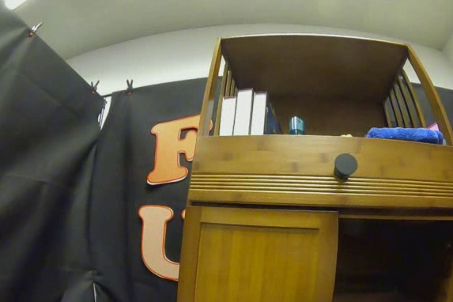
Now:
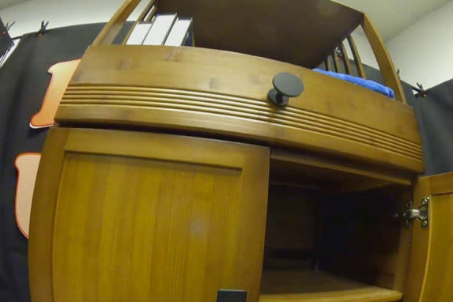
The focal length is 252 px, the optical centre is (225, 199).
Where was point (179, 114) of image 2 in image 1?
[274, 194]
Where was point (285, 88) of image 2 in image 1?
[344, 170]
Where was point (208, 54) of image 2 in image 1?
[286, 141]
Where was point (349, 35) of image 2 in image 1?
[401, 70]
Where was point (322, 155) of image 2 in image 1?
[378, 210]
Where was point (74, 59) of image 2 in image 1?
[173, 121]
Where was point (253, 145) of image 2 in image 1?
[326, 211]
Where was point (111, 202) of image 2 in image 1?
[236, 255]
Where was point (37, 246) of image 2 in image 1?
[184, 286]
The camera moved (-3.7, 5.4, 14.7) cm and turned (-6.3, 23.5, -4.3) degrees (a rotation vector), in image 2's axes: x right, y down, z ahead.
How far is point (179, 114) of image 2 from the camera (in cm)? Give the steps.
Same point in image 1: (274, 194)
Lens distortion: too large to triangulate
Depth ≈ 27.0 cm
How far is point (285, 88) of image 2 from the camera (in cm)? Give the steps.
Same point in image 1: (344, 170)
Lens distortion: too large to triangulate
Depth ≈ 25.9 cm
